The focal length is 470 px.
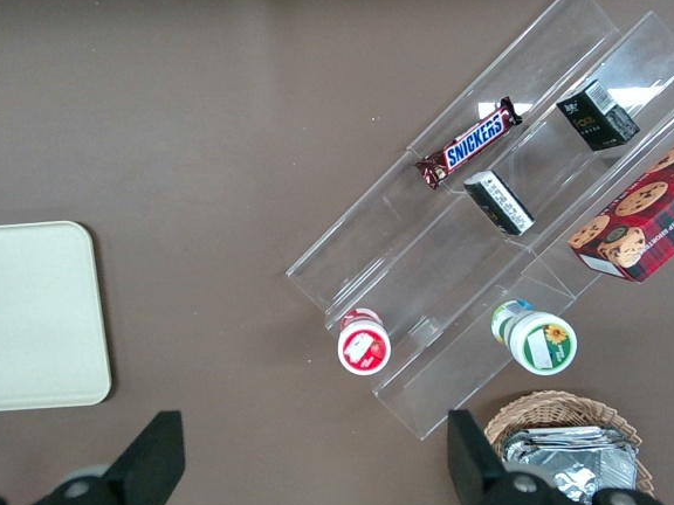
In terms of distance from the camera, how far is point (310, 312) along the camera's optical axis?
634mm

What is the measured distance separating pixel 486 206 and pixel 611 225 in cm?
11.5

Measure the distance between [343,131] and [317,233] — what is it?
13.8 centimetres

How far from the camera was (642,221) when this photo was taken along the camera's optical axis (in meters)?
0.379

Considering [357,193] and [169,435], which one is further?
[357,193]

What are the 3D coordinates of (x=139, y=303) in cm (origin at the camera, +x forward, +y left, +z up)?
(64.2, 26.9, -7.0)

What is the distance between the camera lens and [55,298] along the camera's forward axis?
64.4 cm

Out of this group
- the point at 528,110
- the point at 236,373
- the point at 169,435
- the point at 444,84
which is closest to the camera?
the point at 169,435

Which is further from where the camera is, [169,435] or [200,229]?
[200,229]

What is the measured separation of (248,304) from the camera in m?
0.636

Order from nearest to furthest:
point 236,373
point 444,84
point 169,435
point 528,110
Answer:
point 169,435
point 528,110
point 444,84
point 236,373

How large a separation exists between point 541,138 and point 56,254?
65.7 cm

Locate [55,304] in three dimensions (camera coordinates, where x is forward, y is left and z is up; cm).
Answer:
(64.5, 38.3, -7.1)

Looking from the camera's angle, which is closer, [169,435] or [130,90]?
[169,435]

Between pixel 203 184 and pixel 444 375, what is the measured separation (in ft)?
1.310

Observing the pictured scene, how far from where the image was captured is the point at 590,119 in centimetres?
46.0

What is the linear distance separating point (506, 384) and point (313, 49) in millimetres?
517

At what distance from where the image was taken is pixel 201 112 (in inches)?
24.15

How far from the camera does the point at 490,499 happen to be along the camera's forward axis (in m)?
0.094

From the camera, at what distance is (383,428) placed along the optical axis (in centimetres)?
64.4

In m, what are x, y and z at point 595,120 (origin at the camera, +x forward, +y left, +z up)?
(0.457, -0.255, 0.130)

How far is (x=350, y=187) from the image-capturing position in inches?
24.30

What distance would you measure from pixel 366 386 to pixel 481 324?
0.589ft
